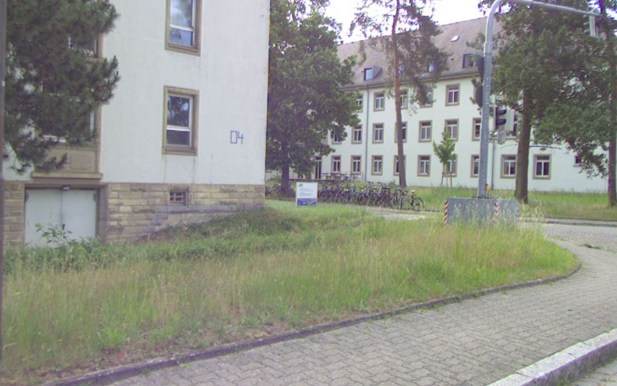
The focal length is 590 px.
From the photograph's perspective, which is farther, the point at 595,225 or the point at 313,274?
the point at 595,225

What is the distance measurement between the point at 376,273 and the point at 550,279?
3201mm

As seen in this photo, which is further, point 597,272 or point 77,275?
point 597,272

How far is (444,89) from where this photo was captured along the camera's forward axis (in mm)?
62954

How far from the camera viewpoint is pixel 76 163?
56.2ft

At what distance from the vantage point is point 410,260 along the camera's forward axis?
7944mm

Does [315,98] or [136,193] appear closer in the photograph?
[136,193]

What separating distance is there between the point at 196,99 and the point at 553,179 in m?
43.8

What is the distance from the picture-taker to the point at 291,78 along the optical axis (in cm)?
3409

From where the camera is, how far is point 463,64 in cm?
6246

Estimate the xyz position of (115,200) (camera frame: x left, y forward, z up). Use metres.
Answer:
(6.20, 18.22, -0.23)

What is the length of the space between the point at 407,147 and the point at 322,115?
30895 millimetres

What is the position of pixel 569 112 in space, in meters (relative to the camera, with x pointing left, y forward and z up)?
(-11.30, 27.86, 3.39)

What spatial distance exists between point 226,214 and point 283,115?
15456 millimetres

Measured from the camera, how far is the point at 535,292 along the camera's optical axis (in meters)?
7.81

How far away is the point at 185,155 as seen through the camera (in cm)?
2028

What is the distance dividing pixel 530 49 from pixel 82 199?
1046 inches

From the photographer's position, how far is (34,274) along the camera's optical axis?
19.3ft

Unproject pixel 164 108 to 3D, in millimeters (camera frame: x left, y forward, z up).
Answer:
(5817, 23176, 3299)

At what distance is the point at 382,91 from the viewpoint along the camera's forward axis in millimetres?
55590

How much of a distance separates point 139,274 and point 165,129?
14249 mm

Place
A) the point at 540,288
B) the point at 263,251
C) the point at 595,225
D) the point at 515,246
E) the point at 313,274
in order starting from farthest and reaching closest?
the point at 595,225
the point at 515,246
the point at 263,251
the point at 540,288
the point at 313,274

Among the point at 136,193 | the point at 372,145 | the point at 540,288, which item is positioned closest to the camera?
the point at 540,288
